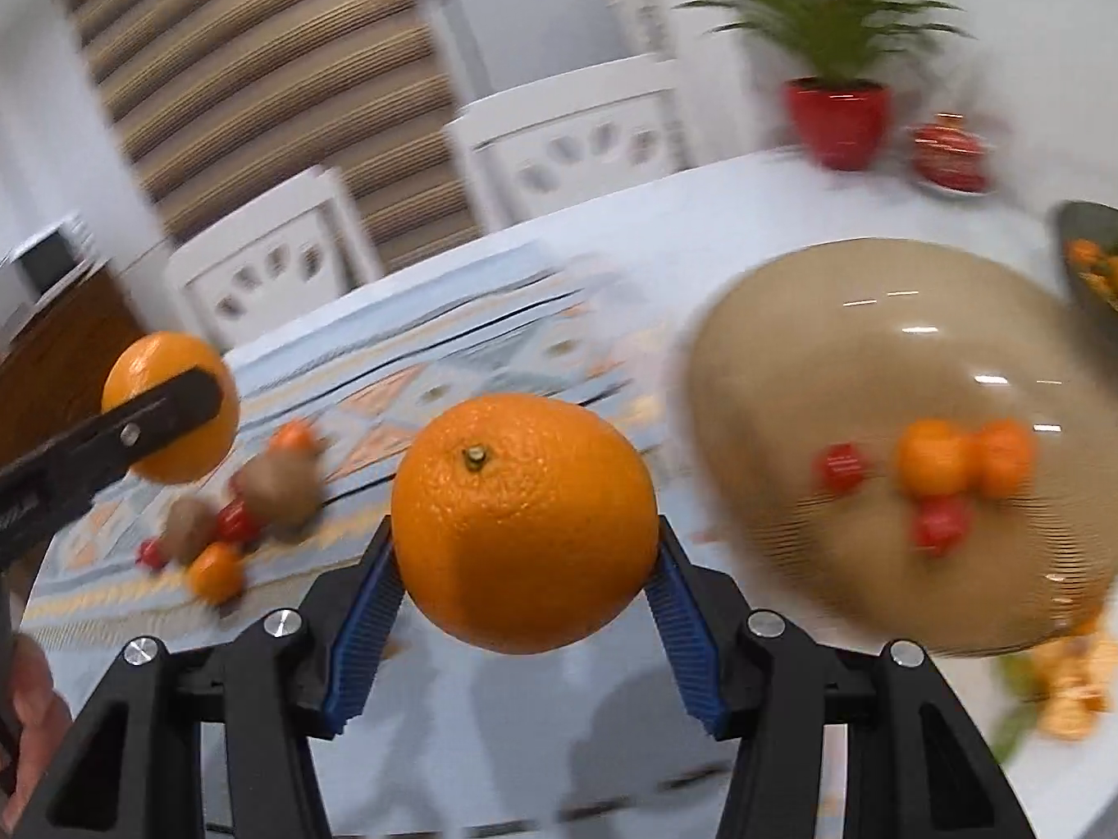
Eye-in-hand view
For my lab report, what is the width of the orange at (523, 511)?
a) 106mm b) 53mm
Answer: b
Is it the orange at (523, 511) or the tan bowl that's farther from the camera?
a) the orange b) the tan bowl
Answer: b
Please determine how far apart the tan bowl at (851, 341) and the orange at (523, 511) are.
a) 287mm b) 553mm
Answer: a
